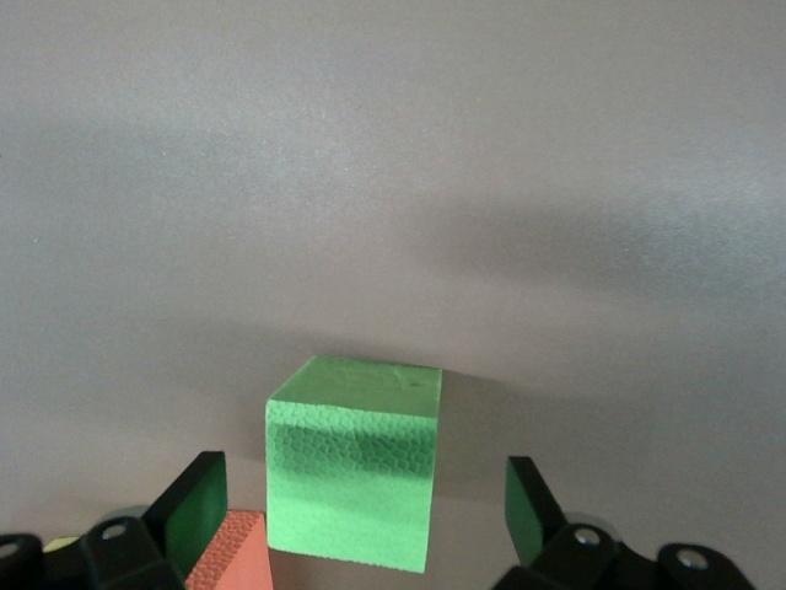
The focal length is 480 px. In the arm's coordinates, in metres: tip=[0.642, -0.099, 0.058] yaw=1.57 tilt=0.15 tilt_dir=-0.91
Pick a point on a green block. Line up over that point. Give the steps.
Green block: pixel (350, 439)
Spot straight below the gripper: (368, 474)
Offset right in the picture ≈ -0.006 m
Offset up in the picture ≈ 0.013 m
Picture right, in the arm's axes = (cos(yaw), sin(yaw)) = (cos(1.57), sin(1.57)) = (0.001, 1.000)
Picture up, in the arm's axes = (-sin(yaw), cos(yaw)) = (-1.000, 0.001)
Move = offset right * picture right + offset up * picture up = -0.006 * (0.001, 1.000) + 0.013 * (-1.000, 0.001) = (-0.013, -0.006) m
New position = tip + move = (0.642, -0.099) + (-0.013, -0.006) = (0.629, -0.105) m
Length of the move = sqrt((-0.013)^2 + (-0.006)^2) = 0.014 m
Already lined up (within 0.02 m)? 0.014 < 0.02, so yes
